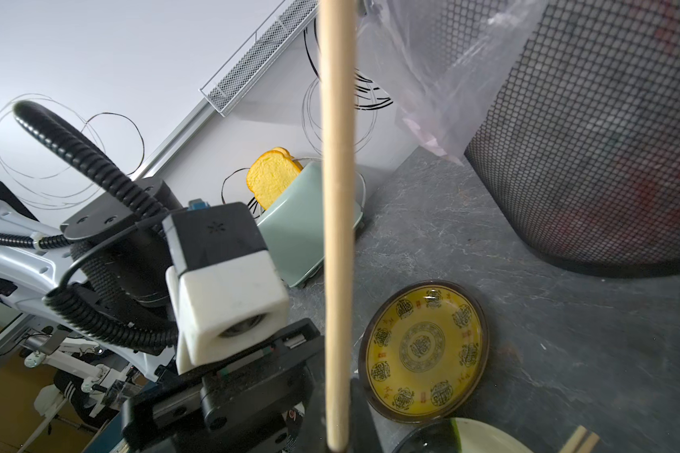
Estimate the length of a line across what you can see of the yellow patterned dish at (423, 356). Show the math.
Physical size ≈ 14.5 cm
Edge pixels: (358, 367), (487, 335)
Apparent size = √((487 − 358)² + (367 − 335)²) = 133 px
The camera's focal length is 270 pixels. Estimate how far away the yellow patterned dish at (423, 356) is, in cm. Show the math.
Distance from the camera = focal length × physical size ÷ apparent size = 270 × 14.5 ÷ 133 = 29.4 cm
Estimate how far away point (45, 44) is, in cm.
49.9
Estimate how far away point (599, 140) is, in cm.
15.2
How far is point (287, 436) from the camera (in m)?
0.160
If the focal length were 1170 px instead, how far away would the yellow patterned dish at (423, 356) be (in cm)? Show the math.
Distance from the camera = focal length × physical size ÷ apparent size = 1170 × 14.5 ÷ 133 = 127.6 cm
